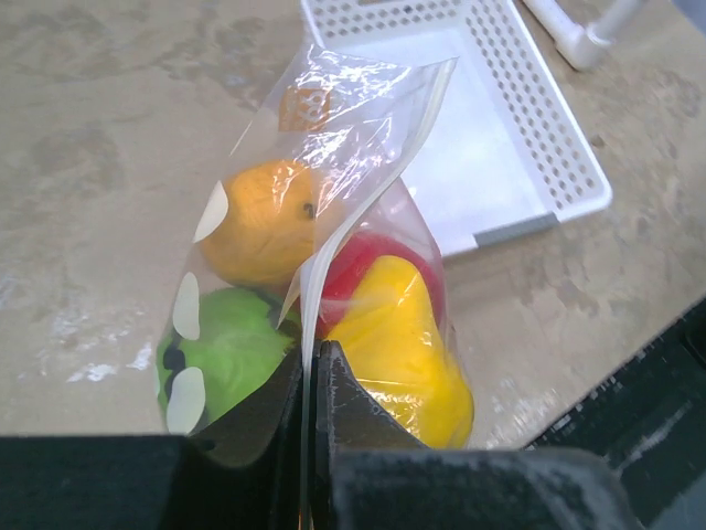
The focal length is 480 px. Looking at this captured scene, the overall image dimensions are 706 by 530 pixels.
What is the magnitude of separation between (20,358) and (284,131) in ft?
1.107

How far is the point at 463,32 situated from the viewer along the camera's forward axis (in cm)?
55.1

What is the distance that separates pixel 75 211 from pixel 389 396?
390 millimetres

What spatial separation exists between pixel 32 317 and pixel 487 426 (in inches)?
16.09

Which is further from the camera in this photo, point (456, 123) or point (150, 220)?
point (456, 123)

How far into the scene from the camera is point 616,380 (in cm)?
45.7

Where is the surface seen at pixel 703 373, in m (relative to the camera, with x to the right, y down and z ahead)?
(0.345, 0.107, 0.468)

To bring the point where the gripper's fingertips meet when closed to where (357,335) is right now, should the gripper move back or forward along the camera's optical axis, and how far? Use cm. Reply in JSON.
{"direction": "forward", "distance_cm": 2.9}

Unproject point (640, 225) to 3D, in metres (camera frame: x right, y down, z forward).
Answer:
(0.313, -0.043, 0.519)

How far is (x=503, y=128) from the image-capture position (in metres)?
0.525

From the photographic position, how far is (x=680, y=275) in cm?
50.8

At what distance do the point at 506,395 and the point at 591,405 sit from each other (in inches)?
3.25

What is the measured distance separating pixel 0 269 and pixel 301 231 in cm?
36.3

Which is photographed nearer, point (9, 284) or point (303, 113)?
point (303, 113)

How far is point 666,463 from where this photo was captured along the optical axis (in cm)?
43.3

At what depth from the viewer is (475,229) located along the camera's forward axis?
48.5cm

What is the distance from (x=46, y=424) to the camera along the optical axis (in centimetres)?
37.3

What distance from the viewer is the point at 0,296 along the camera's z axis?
1.304 ft

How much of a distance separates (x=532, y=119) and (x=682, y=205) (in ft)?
0.689

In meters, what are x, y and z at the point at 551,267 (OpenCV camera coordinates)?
(0.202, 0.003, 0.487)

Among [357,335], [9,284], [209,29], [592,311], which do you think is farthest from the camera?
[209,29]

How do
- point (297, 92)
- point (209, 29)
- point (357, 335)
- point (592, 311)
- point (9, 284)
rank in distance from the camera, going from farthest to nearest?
point (209, 29) > point (592, 311) > point (9, 284) > point (297, 92) > point (357, 335)

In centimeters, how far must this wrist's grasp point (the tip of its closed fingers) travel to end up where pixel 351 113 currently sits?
9.5

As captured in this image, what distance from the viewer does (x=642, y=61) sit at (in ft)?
1.960

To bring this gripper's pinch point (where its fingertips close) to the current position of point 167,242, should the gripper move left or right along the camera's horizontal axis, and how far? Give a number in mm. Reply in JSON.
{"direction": "left", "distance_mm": 161}

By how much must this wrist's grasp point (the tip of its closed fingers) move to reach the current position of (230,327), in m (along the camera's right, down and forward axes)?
(-0.037, -0.001, 0.035)
